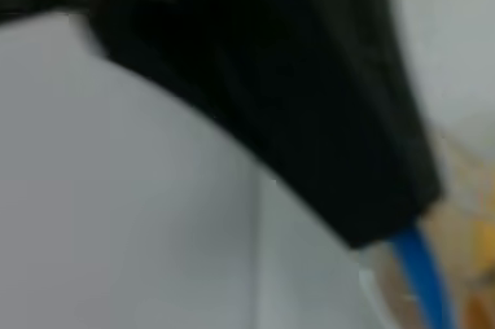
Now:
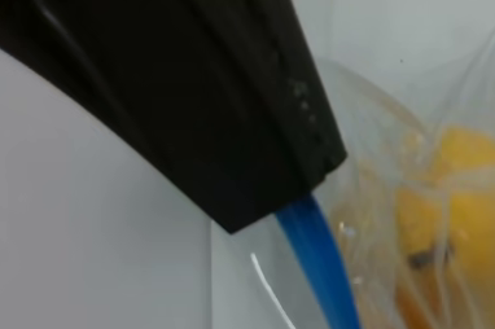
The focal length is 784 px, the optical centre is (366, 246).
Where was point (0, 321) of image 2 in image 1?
out of view
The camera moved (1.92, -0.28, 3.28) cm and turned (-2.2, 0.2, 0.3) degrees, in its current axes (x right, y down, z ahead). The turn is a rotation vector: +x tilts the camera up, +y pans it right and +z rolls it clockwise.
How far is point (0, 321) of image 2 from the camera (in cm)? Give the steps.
In image 1: out of view, so can't triangulate
Estimated depth ~ 33.9 cm
